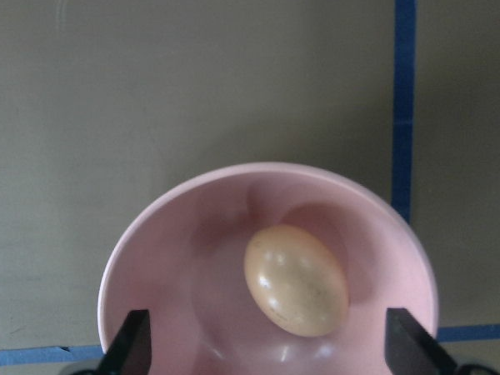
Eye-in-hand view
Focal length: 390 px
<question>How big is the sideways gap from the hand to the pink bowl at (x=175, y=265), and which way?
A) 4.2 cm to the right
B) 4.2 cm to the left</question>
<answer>B</answer>
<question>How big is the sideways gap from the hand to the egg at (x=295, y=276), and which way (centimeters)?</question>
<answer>1.4 cm to the right.</answer>
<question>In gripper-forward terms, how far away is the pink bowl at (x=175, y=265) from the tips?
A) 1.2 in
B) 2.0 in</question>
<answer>A</answer>
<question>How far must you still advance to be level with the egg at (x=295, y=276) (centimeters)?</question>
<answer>1.1 cm.</answer>
